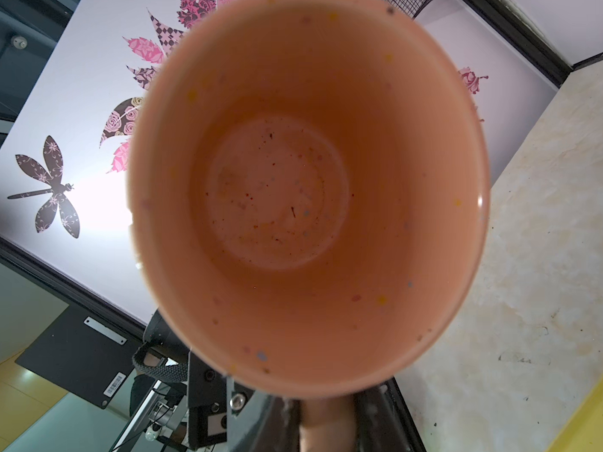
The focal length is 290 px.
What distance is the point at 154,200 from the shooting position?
0.064 m

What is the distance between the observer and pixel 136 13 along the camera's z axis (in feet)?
2.075

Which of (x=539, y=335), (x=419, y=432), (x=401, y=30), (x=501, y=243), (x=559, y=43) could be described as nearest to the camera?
(x=401, y=30)

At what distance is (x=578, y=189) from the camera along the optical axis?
0.397m

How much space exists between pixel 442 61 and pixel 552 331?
1.378ft

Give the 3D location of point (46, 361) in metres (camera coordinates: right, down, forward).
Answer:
(-0.610, 0.305, 0.766)

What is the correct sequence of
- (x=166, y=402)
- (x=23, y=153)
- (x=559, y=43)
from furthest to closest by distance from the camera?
(x=166, y=402) > (x=23, y=153) > (x=559, y=43)

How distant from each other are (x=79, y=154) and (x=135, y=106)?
0.532 ft

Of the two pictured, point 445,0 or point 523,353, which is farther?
point 445,0

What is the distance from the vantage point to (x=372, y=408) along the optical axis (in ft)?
0.240

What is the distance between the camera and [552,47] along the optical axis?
0.584 metres

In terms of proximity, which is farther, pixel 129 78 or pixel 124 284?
pixel 124 284

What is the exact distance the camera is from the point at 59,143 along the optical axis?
2.232ft

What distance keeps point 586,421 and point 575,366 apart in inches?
2.05

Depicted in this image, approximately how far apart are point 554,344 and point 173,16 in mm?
859

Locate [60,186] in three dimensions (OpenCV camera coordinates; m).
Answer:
(-0.535, -0.084, 0.695)

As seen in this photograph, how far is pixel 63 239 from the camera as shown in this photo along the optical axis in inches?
28.05

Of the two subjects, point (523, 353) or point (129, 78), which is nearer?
point (523, 353)

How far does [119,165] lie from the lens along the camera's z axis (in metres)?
0.685

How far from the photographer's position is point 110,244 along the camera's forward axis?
712 millimetres

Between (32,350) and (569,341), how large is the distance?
1.060m

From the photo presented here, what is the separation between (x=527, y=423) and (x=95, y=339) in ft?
3.036

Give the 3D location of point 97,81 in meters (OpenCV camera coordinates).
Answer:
(-0.438, -0.294, 0.657)
